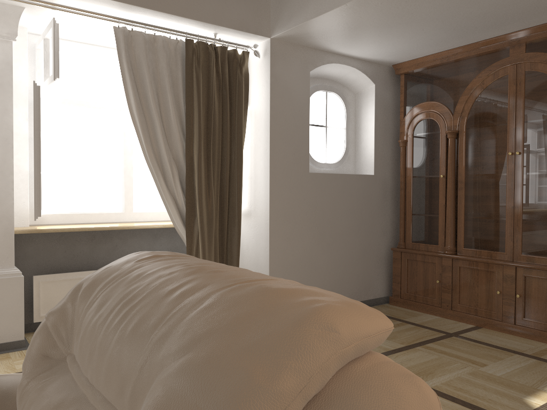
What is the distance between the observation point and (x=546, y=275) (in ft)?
11.2

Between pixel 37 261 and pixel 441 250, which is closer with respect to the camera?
pixel 37 261

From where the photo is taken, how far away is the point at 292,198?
3.93m

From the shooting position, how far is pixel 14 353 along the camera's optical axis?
10.3 ft

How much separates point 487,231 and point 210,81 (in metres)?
2.49

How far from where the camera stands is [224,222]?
3.71m

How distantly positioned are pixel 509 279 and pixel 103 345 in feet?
11.2

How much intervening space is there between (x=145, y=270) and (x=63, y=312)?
0.27 meters

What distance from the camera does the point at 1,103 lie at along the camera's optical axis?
3.16 m

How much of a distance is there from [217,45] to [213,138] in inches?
35.0

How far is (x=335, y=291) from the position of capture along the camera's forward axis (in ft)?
13.9

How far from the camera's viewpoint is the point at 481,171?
386cm

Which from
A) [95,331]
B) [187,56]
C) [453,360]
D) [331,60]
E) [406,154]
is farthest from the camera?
[406,154]

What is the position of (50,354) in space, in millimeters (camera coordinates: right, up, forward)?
(-558, -375, 1186)

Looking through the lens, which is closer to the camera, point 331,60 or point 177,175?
point 177,175

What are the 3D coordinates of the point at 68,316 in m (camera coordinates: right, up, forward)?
(-0.53, -0.29, 1.22)

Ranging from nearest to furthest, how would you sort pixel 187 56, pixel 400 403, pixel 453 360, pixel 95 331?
pixel 400 403, pixel 95 331, pixel 453 360, pixel 187 56

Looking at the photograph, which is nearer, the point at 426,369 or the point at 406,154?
the point at 426,369

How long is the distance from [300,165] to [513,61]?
1.82 meters

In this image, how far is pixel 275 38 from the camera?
3.77 m

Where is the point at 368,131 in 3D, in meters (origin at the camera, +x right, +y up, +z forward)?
(0.92, 0.71, 4.55)

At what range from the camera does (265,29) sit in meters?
3.73

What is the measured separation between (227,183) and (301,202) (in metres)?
0.68
